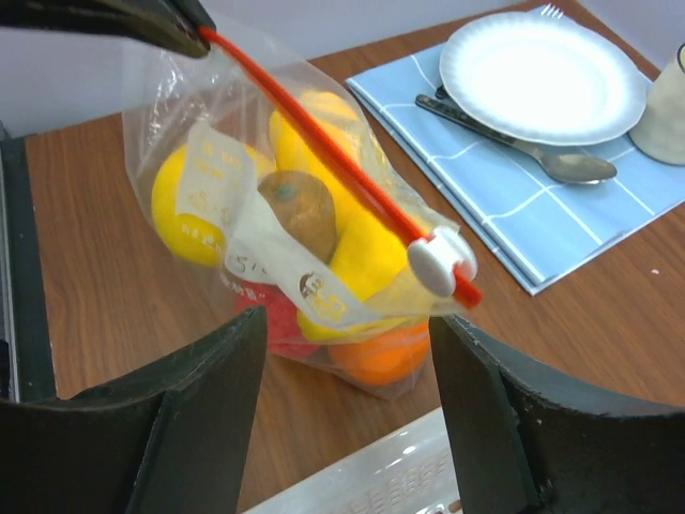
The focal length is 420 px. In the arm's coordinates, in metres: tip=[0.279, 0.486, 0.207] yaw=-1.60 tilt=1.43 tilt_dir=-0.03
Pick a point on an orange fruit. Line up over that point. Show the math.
Orange fruit: pixel (379, 361)
Going straight down, the gripper lands at: (346, 319)
Gap right in the picture ≈ 0.019 m
Gap up in the picture ≈ 0.019 m (measured in the arm's xy plane; from this camera angle, the point appears below the landing spot)
Picture right, in the arm's axes = (cos(yaw), sin(yaw)) = (cos(-1.60), sin(-1.60)) = (-0.029, -1.000)
Picture up, in the arm's axes = (-sin(yaw), cos(yaw)) = (1.000, -0.029)
Move = gap right · picture right + gap up · picture up = 0.019 · (-0.029, -1.000) + 0.019 · (1.000, -0.029) = (0.018, -0.020) m
Goal = tip + move = (0.279, 0.486) + (0.018, -0.020) = (0.297, 0.466) m
Length of the move = √(0.018² + (-0.020)²) = 0.027 m
Already lined up (within 0.02 m)? 0.027 ≥ 0.02, so no
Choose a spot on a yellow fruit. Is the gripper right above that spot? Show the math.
Yellow fruit: pixel (194, 240)
Going straight down, the gripper lands at: (346, 319)
Gap right in the picture ≈ -0.083 m
Gap up in the picture ≈ 0.067 m
Picture right, in the arm's axes = (cos(yaw), sin(yaw)) = (cos(-1.60), sin(-1.60)) = (-0.029, -1.000)
Picture up, in the arm's axes = (-sin(yaw), cos(yaw)) = (1.000, -0.029)
Move = gap right · picture right + gap up · picture up = -0.083 · (-0.029, -1.000) + 0.067 · (1.000, -0.029) = (0.069, 0.081) m
Goal = tip + move = (0.279, 0.486) + (0.069, 0.081) = (0.348, 0.567) m
Length of the move = √(0.069² + 0.081²) = 0.106 m
Lined up (within 0.02 m)? 0.106 ≥ 0.02, so no
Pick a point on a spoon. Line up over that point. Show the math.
Spoon: pixel (572, 168)
Going straight down, the gripper lands at: (346, 319)
Gap right in the picture ≈ 0.214 m
Gap up in the picture ≈ 0.226 m
Picture right, in the arm's axes = (cos(yaw), sin(yaw)) = (cos(-1.60), sin(-1.60)) = (-0.029, -1.000)
Picture up, in the arm's axes = (-sin(yaw), cos(yaw)) = (1.000, -0.029)
Move = gap right · picture right + gap up · picture up = 0.214 · (-0.029, -1.000) + 0.226 · (1.000, -0.029) = (0.220, -0.221) m
Goal = tip + move = (0.279, 0.486) + (0.220, -0.221) = (0.499, 0.265) m
Length of the move = √(0.220² + (-0.221)²) = 0.312 m
Already lined up (within 0.02 m)? 0.312 ≥ 0.02, so no
